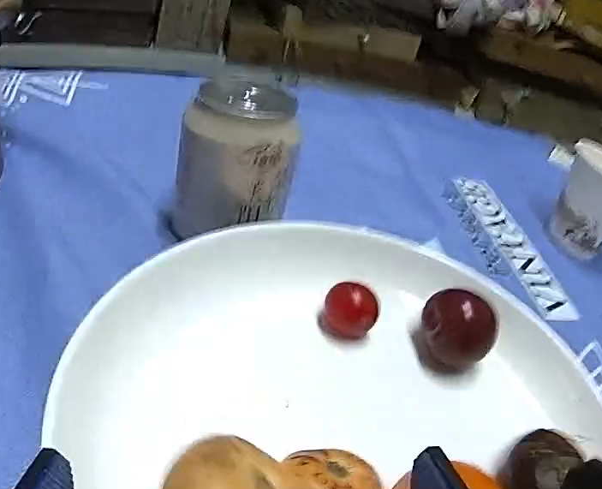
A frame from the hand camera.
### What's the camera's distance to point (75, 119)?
15.1 inches

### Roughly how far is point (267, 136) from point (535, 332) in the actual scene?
6.9 inches

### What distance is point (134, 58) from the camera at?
46.1 inches

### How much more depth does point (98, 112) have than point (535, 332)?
5.3 inches

